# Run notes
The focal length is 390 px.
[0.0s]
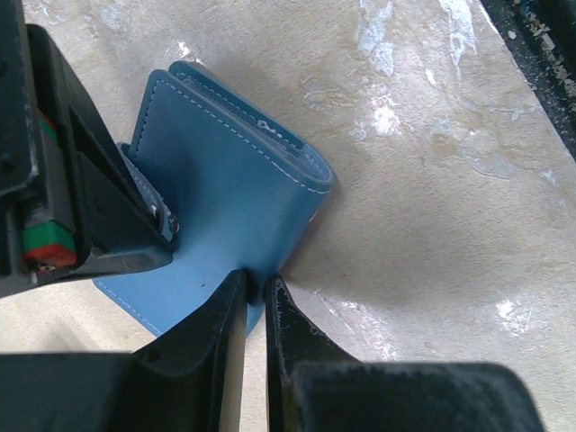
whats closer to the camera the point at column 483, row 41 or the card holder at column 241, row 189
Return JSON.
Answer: {"result": "point at column 483, row 41"}
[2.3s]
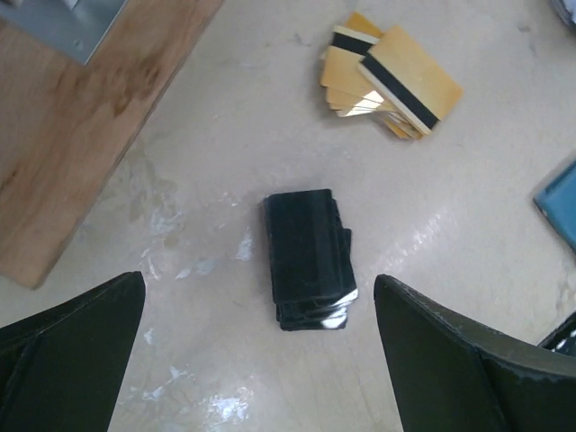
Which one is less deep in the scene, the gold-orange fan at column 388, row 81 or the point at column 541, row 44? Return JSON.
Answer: {"result": "gold-orange fan at column 388, row 81"}
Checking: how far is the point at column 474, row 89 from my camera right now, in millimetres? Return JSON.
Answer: {"result_mm": 375}
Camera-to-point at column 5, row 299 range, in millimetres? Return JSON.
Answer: {"result_mm": 299}
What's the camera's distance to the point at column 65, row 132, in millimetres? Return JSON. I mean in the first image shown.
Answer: {"result_mm": 77}
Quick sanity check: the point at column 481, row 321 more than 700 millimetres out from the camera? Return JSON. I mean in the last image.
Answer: {"result": false}
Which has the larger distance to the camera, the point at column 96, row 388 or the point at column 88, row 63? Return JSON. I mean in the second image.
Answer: {"result": "point at column 88, row 63"}
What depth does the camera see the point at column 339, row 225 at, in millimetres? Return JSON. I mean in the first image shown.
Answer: {"result_mm": 141}
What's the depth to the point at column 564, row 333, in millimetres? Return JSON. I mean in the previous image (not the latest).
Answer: {"result_mm": 125}
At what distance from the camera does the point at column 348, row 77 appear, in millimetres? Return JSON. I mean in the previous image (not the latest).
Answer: {"result_mm": 126}
